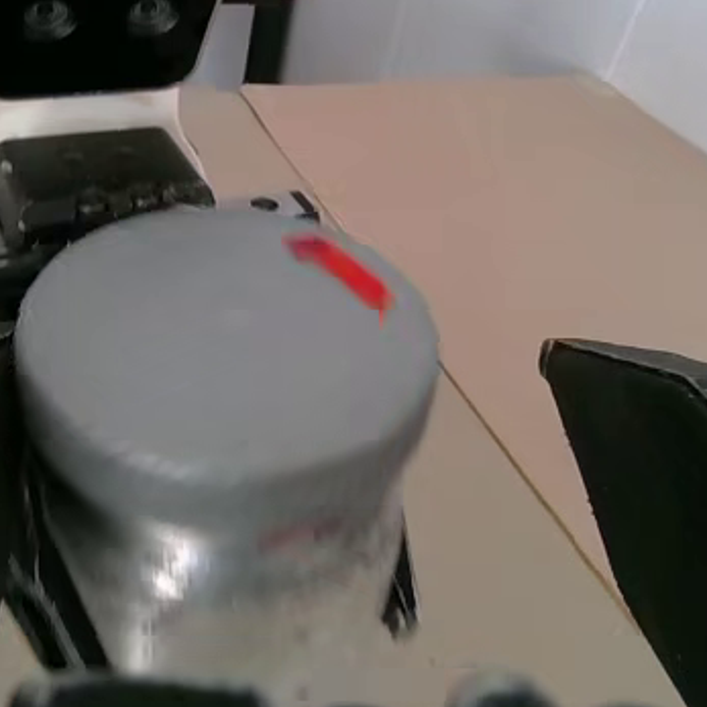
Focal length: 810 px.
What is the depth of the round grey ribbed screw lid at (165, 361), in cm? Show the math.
Actual size ≈ 4.5 cm
Edge pixels: (17, 344), (430, 394)
Size in the image = √((430 - 17)² + (394 - 344)²) = 416 px
Depth = focal length · actual size / size in the image = 810 · 4.5 / 416 = 8.8 cm
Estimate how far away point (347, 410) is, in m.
0.081
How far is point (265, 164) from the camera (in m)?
0.628
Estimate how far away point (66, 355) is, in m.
0.087
